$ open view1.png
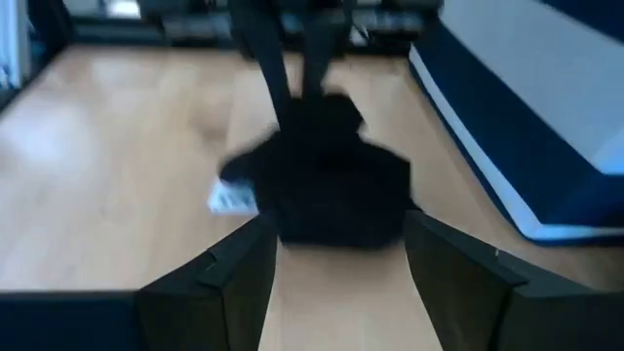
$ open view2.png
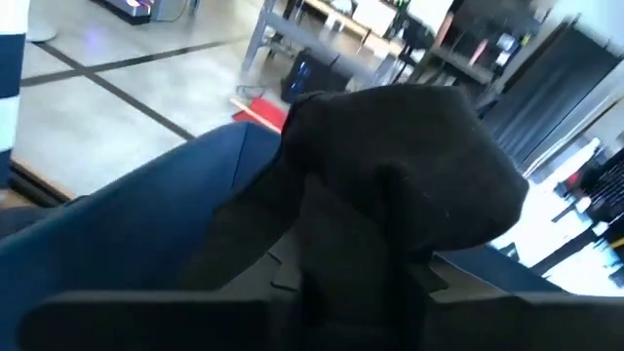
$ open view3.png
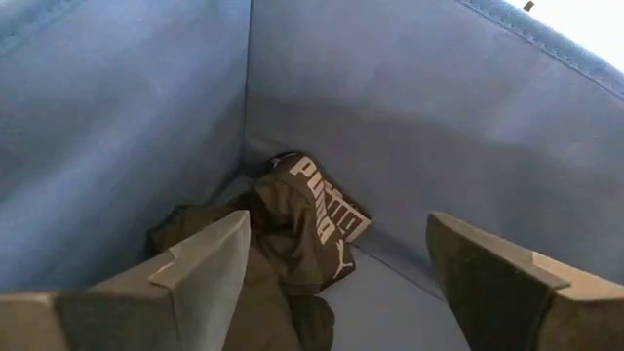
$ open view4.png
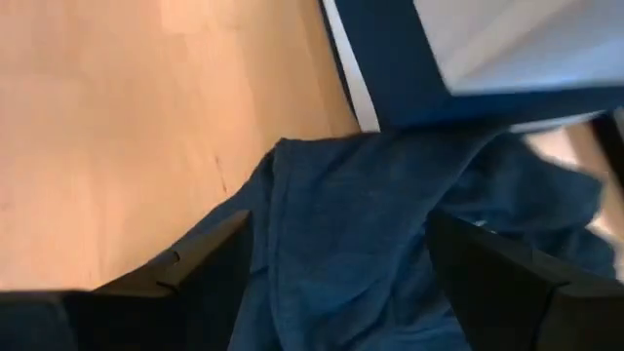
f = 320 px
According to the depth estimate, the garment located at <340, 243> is 14.6 centimetres from the camera.
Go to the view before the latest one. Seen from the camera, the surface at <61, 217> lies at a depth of 14.3 centimetres.
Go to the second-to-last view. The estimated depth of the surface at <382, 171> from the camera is 24.1 centimetres.
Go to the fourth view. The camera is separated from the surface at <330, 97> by 21.3 centimetres.
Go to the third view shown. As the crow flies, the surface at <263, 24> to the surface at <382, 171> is 13.1 centimetres.
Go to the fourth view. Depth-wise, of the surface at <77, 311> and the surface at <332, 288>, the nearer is the surface at <77, 311>.
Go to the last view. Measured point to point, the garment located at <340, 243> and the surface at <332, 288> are 2.1 centimetres apart.
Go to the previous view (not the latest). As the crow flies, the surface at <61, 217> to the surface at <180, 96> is 8.2 centimetres.
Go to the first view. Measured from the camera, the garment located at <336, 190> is 20.2 centimetres away.
